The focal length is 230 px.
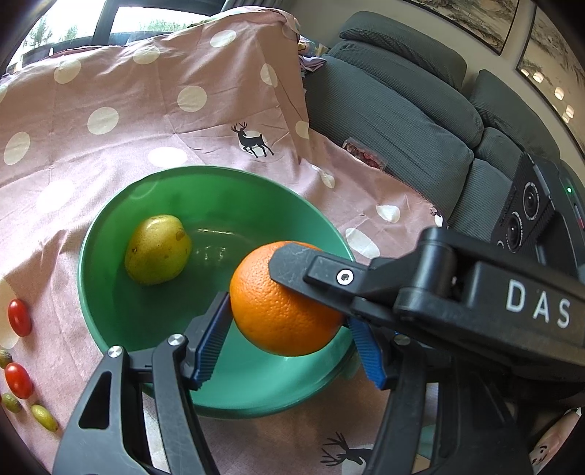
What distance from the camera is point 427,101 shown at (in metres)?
0.544

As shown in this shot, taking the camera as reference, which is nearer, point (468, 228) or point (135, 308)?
point (135, 308)

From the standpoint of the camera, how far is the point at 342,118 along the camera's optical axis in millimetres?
552

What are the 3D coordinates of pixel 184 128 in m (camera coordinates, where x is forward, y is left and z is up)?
(0.363, 0.214, 0.217)

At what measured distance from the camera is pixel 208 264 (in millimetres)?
205

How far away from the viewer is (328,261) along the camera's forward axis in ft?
0.237

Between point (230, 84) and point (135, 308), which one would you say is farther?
point (230, 84)

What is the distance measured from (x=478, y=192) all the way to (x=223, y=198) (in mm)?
694

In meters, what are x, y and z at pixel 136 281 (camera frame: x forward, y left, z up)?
(0.144, 0.125, -0.034)

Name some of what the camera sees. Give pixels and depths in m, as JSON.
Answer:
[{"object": "yellow-green pear", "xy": [157, 249], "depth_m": 0.147}, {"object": "orange", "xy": [285, 303], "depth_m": 0.088}, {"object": "grey sofa", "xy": [395, 110], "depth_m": 0.541}, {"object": "pink polka-dot cloth", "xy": [146, 121], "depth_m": 0.316}, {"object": "green bowl", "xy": [154, 194], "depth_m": 0.166}]

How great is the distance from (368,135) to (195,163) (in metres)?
0.453

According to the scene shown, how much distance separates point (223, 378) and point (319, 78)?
0.783 m

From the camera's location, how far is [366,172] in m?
0.508

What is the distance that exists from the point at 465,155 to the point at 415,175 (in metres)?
0.219

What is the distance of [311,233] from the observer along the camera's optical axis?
212 millimetres

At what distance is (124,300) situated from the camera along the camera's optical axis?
5.21 inches

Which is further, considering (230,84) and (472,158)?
(472,158)

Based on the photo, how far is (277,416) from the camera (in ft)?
0.427
